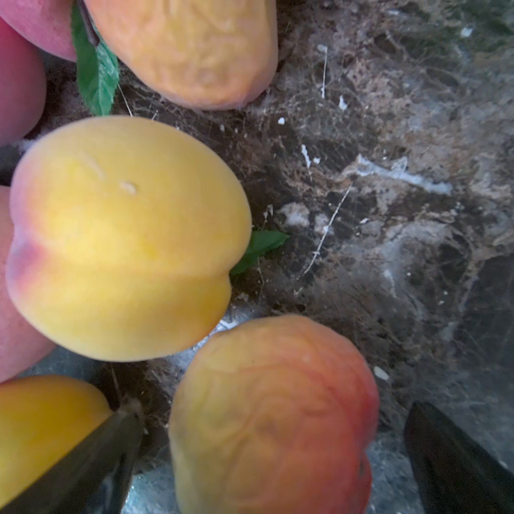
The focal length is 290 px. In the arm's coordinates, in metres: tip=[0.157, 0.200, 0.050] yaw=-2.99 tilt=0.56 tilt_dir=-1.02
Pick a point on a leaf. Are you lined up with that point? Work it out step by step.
Leaf: at (267, 240)
Spot straight below the gripper: (277, 418)
Error right in the image ≈ -0.012 m
Error up in the image ≈ 0.059 m
Image right, in the arm's axes = (cos(yaw), sin(yaw)) = (cos(-2.99), sin(-2.99)) = (-0.989, -0.151)
Image up, in the arm's axes = (-sin(yaw), cos(yaw)) = (0.151, -0.989)
Move = error right × image right + error up × image up = -0.012 × (-0.989, -0.151) + 0.059 × (0.151, -0.989) = (0.021, -0.057) m
Goal = tip + move = (0.157, 0.200) + (0.021, -0.057) = (0.178, 0.143) m
Length of the move = √(0.021² + (-0.057)²) = 0.061 m
Lined up (within 0.02 m)? 0.061 ≥ 0.02, so no
